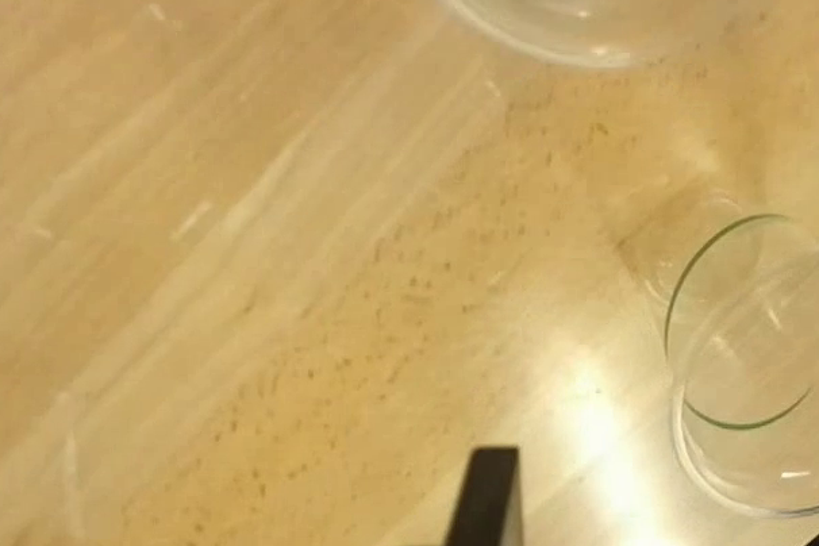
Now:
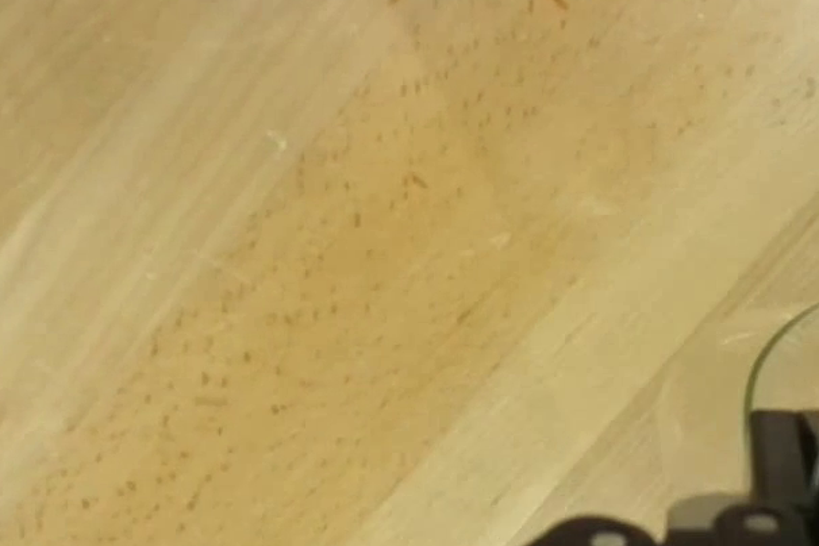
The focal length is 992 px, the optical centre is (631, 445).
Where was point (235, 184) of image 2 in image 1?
[455, 125]
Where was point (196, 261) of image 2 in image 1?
[416, 187]
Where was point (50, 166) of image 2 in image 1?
[309, 103]
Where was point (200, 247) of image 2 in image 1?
[421, 176]
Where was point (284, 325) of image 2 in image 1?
[480, 242]
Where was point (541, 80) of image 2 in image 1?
[714, 48]
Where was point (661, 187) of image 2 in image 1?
[799, 143]
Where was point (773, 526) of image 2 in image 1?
on the gripper
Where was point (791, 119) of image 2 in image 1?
out of view
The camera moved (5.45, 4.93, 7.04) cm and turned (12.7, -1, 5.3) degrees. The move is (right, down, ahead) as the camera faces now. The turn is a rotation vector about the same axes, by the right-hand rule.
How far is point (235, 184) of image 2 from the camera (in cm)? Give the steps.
Match in image 1: (455, 125)
Lens distortion: small
Corrected for the turn = (455, 125) rotated by (-12.7, 1, -5.3) degrees = (462, 371)
Disparity in x = 462 - 235 = 227 px
Pixels from centre = 462 - 631 = -169 px
Depth = (focal length * move right - pixels from centre * move ahead) / disparity = (992 * 5.45 - (-169) * 7.04) / 227 = (5406.4 - (-1189.76)) / 227 = 6596.16 / 227 = 29.1 cm
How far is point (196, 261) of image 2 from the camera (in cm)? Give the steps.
Match in image 1: (416, 187)
Lens distortion: small
Corrected for the turn = (416, 187) rotated by (-12.7, 1, -5.3) degrees = (428, 432)
Disparity in x = 428 - 196 = 232 px
Pixels from centre = 428 - 631 = -203 px
Depth = (focal length * move right - pixels from centre * move ahead) / disparity = (992 * 5.45 - (-203) * 7.04) / 232 = (5406.4 - (-1429.12)) / 232 = 6835.52 / 232 = 29.5 cm
